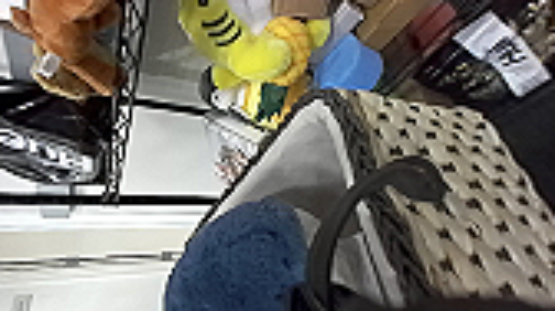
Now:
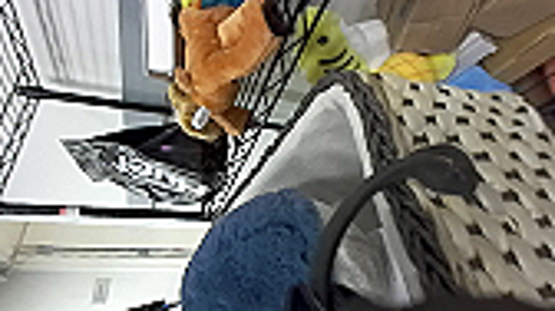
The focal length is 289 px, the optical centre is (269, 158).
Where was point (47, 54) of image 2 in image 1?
out of view
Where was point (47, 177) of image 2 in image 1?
out of view
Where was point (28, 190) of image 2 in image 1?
out of view
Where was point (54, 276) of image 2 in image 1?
out of view
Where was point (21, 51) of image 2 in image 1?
out of view
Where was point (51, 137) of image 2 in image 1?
out of view
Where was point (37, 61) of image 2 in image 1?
out of view
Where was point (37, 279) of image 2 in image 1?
out of view
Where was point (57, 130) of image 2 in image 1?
out of view
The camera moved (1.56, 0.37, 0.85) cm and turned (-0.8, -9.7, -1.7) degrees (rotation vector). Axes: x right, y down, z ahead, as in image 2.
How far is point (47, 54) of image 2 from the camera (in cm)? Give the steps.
Same point in image 1: out of view, so can't triangulate
Depth by eye ≈ 71.9 cm
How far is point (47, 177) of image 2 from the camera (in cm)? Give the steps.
Same point in image 1: out of view, so can't triangulate
Depth by eye ≈ 116.2 cm
